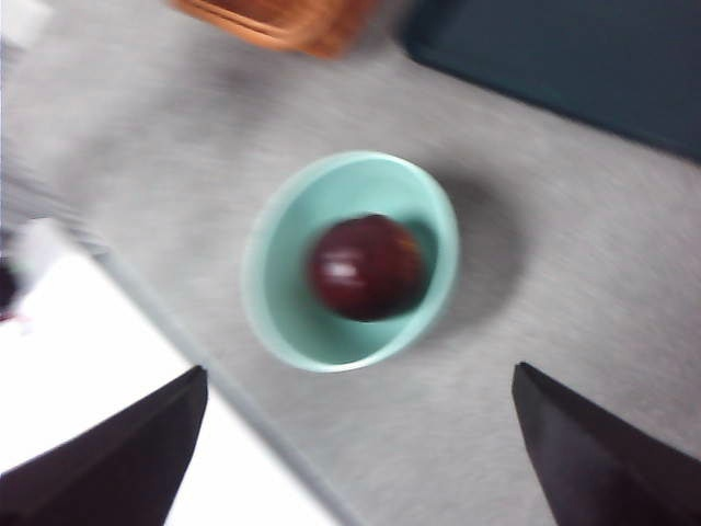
Operator: How far the fingers are from the bowl @ column 274, row 296?
Robot: 16.6 cm
